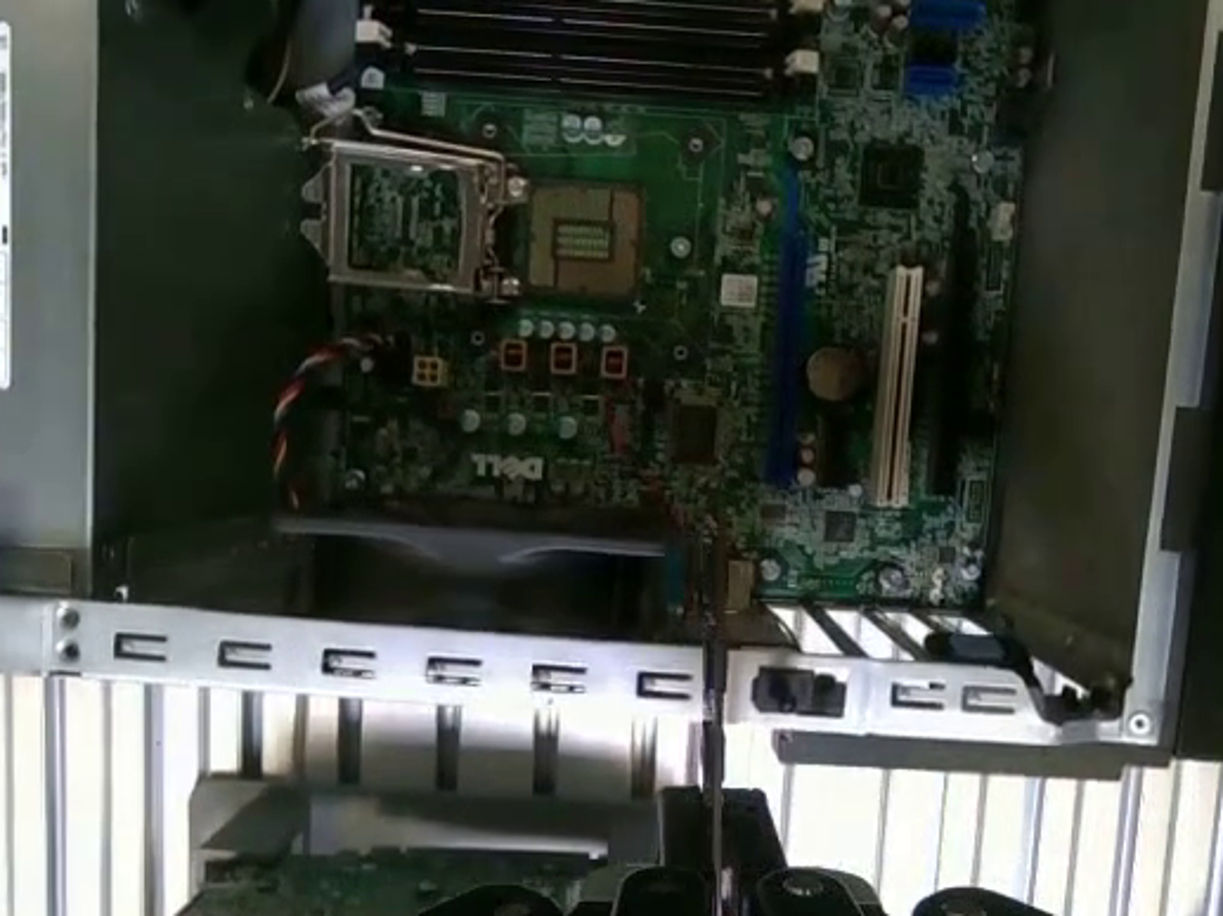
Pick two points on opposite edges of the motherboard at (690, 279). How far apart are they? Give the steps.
True size ≈ 24.4 cm
Opposite edges: (332, 279), (1011, 279)
Size in the image = 1011 − 332 = 679 px
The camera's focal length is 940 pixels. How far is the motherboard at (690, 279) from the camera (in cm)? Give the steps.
Depth = focal length × true size / size in the image = 940 × 24.4 / 679 = 33.8 cm
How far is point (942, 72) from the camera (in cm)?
33.1
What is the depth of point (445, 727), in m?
0.370
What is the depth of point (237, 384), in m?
0.280
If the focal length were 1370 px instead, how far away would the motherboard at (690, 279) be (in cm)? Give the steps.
Depth = focal length × true size / size in the image = 1370 × 24.4 / 679 = 49.2 cm
